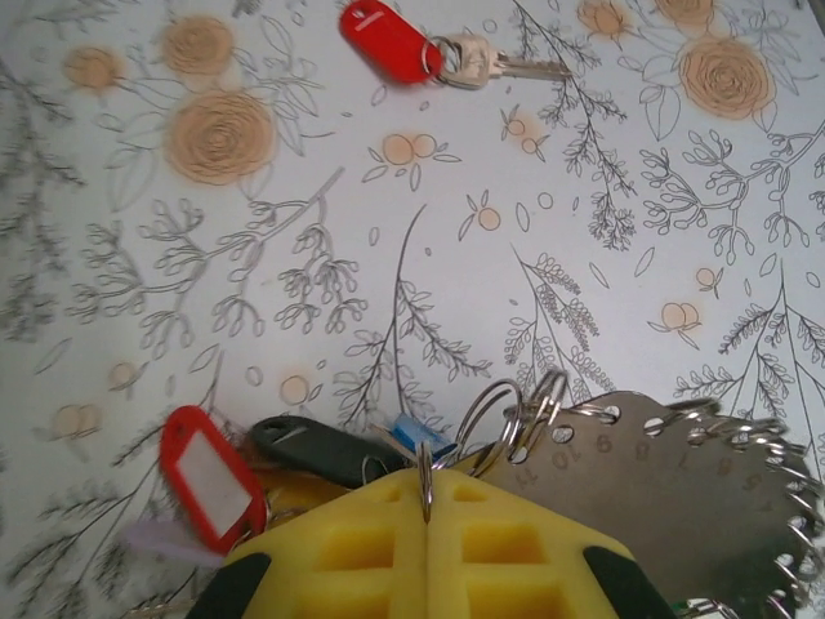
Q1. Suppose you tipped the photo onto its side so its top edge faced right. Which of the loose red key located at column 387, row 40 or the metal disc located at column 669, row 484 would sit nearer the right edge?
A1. the loose red key

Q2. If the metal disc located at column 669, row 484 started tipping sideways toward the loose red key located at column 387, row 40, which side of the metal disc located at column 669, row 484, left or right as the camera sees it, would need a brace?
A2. left

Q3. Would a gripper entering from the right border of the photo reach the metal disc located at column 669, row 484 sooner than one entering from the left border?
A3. yes

